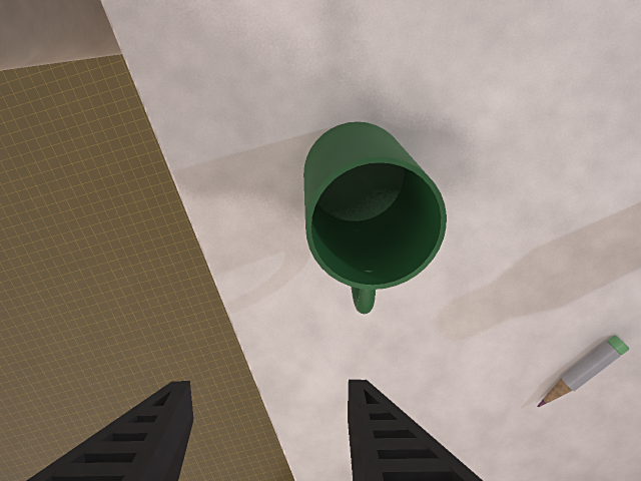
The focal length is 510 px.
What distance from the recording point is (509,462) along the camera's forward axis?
1.584 feet

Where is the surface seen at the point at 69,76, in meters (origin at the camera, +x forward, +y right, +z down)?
(1.066, -0.522, -0.341)

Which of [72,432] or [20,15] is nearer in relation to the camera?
[20,15]

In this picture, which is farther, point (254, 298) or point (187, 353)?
point (187, 353)

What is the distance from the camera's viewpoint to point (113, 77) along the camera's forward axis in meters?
1.070

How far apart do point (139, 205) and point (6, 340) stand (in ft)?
1.700

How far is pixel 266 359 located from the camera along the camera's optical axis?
428mm

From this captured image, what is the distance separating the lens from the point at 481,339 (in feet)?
1.408

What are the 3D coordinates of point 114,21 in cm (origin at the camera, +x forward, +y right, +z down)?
(32.7, -13.1, -14.0)

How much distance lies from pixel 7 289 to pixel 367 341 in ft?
3.752

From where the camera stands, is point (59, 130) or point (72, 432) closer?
point (59, 130)

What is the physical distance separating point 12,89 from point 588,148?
3.674ft

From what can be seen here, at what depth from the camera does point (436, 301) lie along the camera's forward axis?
0.413 meters

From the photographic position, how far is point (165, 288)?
125.9 cm

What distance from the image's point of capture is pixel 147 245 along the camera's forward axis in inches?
47.81

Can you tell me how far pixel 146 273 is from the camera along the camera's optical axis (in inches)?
48.90

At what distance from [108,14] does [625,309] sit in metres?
0.446

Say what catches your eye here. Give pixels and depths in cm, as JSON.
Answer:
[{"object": "mug", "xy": [370, 210], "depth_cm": 37.8}, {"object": "marker", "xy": [587, 369], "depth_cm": 42.9}]
